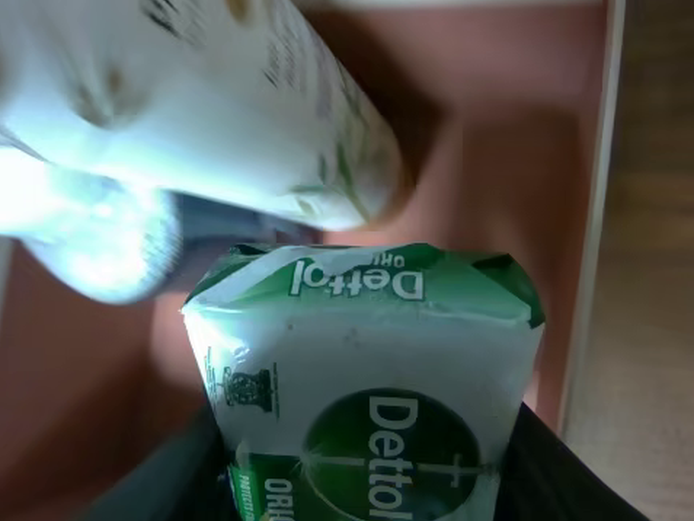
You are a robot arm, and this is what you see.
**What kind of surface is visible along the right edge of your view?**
A brown wooden surface

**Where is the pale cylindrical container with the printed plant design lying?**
It is lying in the reddish-pink open container with pale edges.

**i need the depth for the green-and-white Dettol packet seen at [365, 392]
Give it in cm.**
7.0cm

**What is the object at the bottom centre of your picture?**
It is a green-and-white Dettol packet.

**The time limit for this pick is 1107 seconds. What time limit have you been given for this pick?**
The time limit for this pick is 1107 seconds.

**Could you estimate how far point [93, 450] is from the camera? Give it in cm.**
20.0cm

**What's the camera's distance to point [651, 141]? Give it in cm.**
17.0cm

